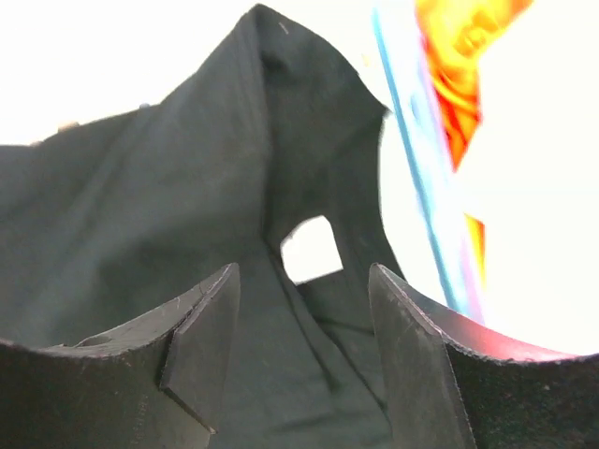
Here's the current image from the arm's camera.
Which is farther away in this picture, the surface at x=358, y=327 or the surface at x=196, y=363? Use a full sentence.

Out of the surface at x=358, y=327 and the surface at x=196, y=363, the one further from the camera is the surface at x=358, y=327.

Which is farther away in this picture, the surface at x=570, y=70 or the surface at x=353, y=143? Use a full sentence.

Out of the surface at x=570, y=70 and the surface at x=353, y=143, the one further from the camera is the surface at x=353, y=143.

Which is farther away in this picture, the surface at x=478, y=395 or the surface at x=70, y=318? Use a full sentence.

Out of the surface at x=478, y=395 and the surface at x=70, y=318, the one further from the camera is the surface at x=70, y=318.

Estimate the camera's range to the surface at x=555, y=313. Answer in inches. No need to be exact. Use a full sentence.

The distance between the lens and the surface at x=555, y=313 is 7 inches.

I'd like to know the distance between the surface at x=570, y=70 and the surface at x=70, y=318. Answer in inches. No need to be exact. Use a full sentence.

The actual distance between the surface at x=570, y=70 and the surface at x=70, y=318 is close to 11 inches.

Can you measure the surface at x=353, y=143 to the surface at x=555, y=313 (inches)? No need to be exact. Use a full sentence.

The surface at x=555, y=313 lies at a distance from the surface at x=353, y=143 of about 6 inches.

